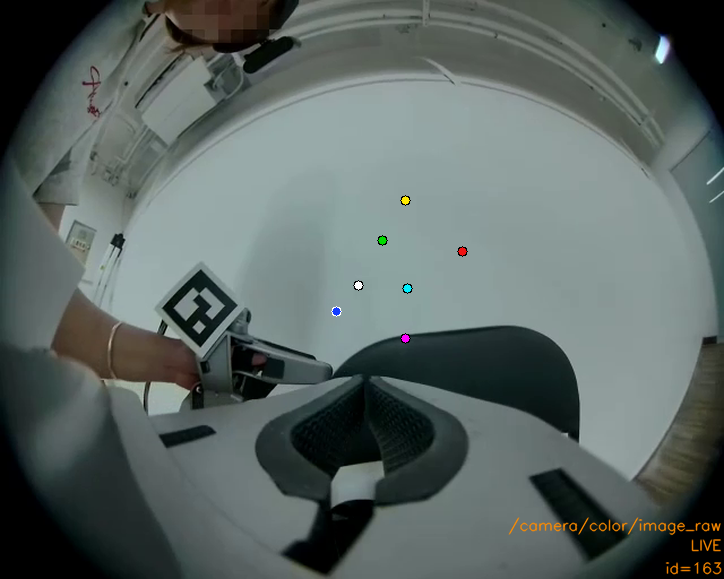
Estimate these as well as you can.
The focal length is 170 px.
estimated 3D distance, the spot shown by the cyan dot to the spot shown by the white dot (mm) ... 79
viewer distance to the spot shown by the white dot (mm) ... 275
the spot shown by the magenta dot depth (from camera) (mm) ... 243
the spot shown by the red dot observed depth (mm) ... 259
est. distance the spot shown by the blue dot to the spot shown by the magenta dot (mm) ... 116
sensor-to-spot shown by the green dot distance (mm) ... 285
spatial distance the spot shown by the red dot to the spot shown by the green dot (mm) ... 135
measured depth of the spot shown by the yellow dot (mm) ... 294
